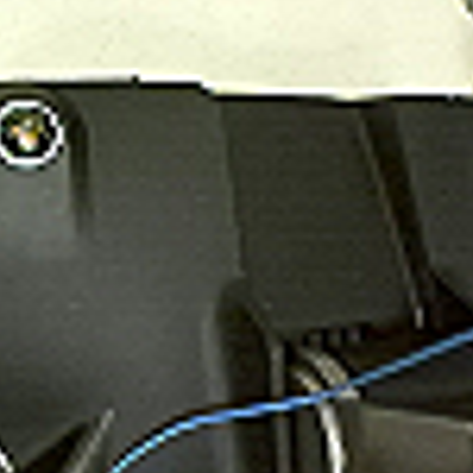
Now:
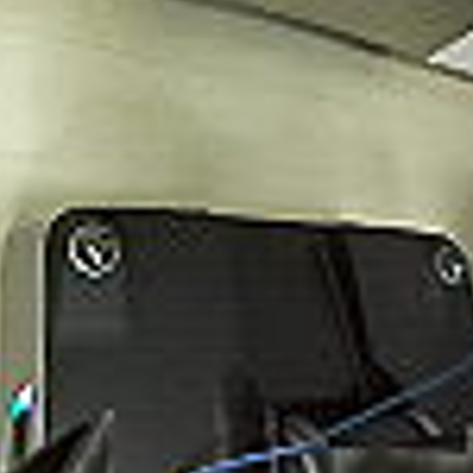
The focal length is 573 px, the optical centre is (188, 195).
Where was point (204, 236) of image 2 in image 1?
[187, 113]
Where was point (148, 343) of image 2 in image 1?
[107, 255]
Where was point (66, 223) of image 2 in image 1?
out of view
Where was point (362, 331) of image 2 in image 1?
[414, 233]
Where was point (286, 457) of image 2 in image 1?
[299, 411]
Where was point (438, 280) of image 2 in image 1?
out of view
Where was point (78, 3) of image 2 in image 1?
out of view
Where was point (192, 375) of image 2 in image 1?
[169, 296]
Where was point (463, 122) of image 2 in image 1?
out of view
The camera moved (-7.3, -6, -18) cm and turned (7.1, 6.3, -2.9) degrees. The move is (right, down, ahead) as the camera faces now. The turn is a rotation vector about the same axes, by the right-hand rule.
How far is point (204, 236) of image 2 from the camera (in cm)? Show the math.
Same point in image 1: (187, 113)
Lens distortion: small
With the camera's turn undone = (187, 113) rotated by (-7.1, -6.3, 2.9) degrees = (126, 183)
Parallax in x = 126 - 204 = -78 px
Pixels from centre = 126 - 188 = -62 px
Depth = (focal length × move right - pixels from centre × move ahead) / parallax = (573 × (-7.3) - (-62) × (-18)) / (-78) = (-4182.9 - 1116) / (-78) = -5298.9 / (-78) = 67.9 cm
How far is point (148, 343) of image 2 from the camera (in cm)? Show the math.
Same point in image 1: (107, 255)
Lens distortion: small
With the camera's turn undone = (107, 255) rotated by (-7.1, -6.3, 2.9) degrees = (34, 324)
Parallax in x = 34 - 148 = -114 px
Pixels from centre = 34 - 188 = -154 px
Depth = (focal length × move right - pixels from centre × move ahead) / parallax = (573 × (-7.3) - (-154) × (-18)) / (-114) = (-4182.9 - 2772) / (-114) = -6954.9 / (-114) = 61.0 cm
